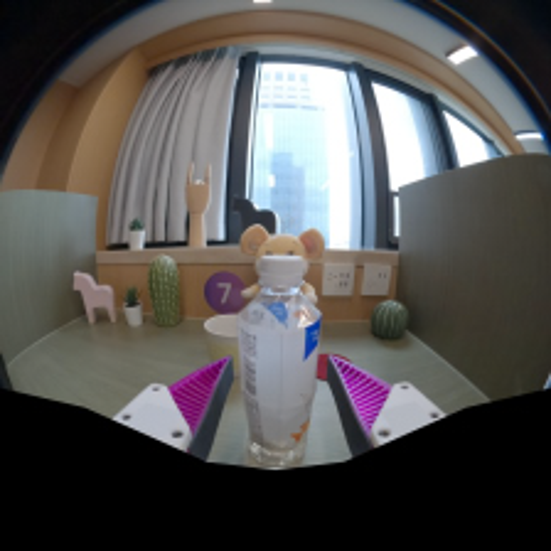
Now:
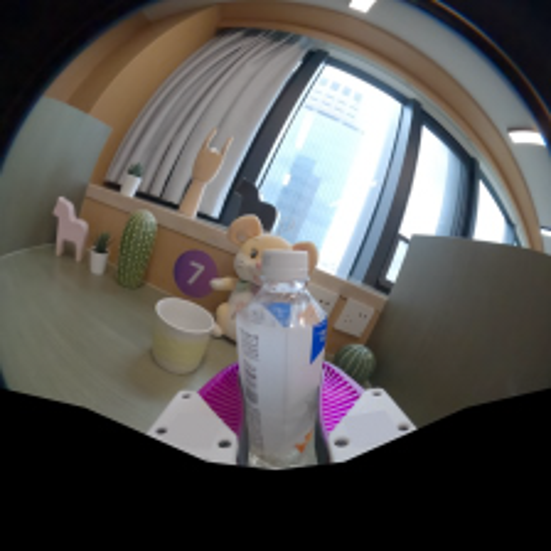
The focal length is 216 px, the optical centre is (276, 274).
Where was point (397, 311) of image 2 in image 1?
[410, 260]
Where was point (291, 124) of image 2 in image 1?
[255, 128]
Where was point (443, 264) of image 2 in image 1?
[433, 203]
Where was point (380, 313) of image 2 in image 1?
[397, 268]
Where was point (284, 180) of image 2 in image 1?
[270, 182]
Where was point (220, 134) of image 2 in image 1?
[196, 164]
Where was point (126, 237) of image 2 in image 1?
[153, 283]
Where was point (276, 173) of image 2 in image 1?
[260, 178]
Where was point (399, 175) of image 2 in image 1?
[370, 137]
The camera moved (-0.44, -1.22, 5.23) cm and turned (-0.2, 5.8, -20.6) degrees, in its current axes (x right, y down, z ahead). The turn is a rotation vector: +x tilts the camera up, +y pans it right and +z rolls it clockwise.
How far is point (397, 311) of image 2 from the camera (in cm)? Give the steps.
Same point in image 1: (410, 260)
Lens distortion: too large to triangulate
Depth ≈ 47.3 cm
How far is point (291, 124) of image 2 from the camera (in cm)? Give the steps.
Same point in image 1: (255, 128)
Lens distortion: too large to triangulate
Depth ≈ 97.9 cm
